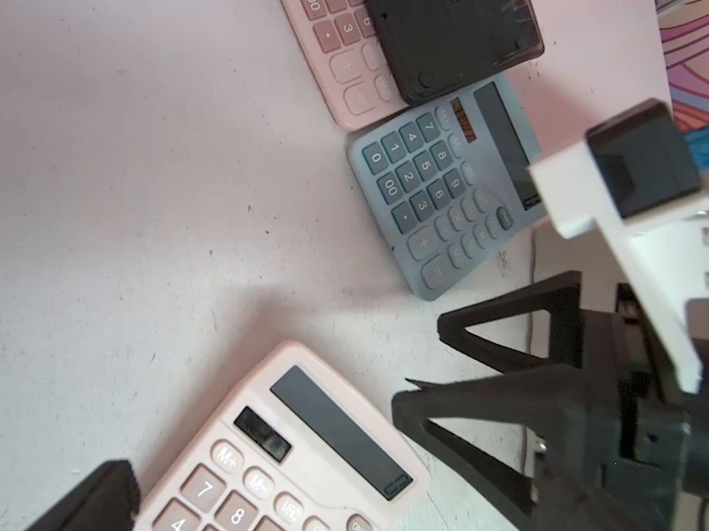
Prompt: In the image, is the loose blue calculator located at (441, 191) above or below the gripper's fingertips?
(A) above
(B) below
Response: (A) above

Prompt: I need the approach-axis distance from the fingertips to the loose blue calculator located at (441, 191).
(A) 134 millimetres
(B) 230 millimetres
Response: (B) 230 millimetres

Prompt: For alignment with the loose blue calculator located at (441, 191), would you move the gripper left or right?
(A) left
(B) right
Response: (B) right

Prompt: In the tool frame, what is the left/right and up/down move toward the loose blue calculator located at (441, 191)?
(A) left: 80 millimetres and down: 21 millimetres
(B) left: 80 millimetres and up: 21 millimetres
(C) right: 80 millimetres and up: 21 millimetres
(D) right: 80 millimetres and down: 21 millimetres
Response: (D) right: 80 millimetres and down: 21 millimetres

